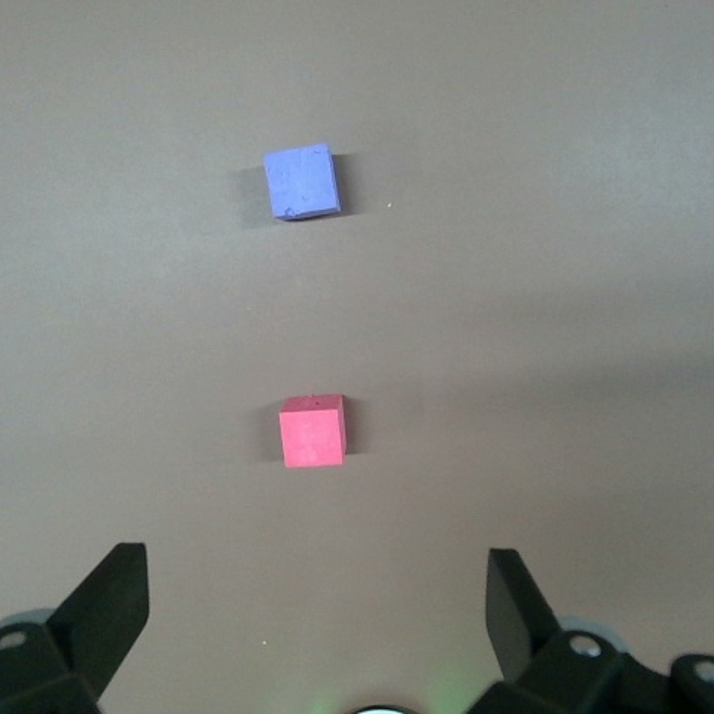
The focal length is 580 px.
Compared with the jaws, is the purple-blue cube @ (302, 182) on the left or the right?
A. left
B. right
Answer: A
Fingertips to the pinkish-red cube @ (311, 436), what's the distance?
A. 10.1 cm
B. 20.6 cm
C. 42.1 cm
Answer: C
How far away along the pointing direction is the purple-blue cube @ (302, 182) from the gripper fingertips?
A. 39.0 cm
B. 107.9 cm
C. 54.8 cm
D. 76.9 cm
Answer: A
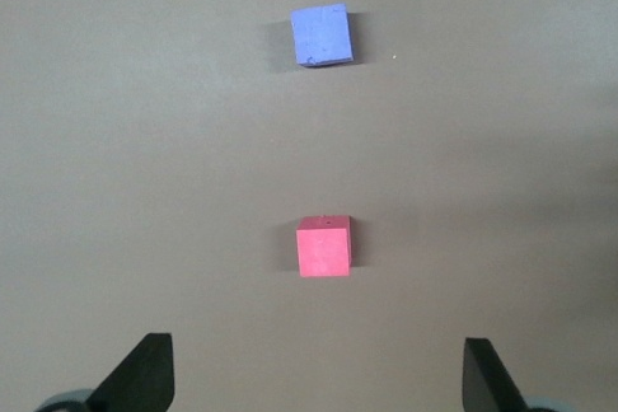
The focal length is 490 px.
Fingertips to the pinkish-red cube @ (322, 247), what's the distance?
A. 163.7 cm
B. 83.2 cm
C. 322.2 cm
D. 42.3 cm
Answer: D
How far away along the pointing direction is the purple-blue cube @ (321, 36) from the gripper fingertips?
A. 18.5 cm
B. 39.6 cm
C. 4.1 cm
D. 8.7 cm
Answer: B
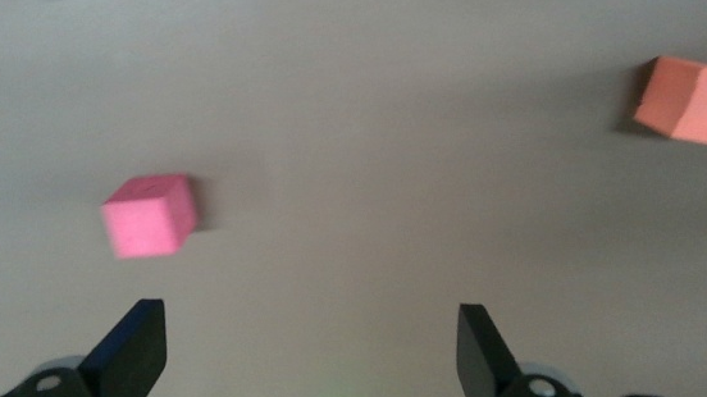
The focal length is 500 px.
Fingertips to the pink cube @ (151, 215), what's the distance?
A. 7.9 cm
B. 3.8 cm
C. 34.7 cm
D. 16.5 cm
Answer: C
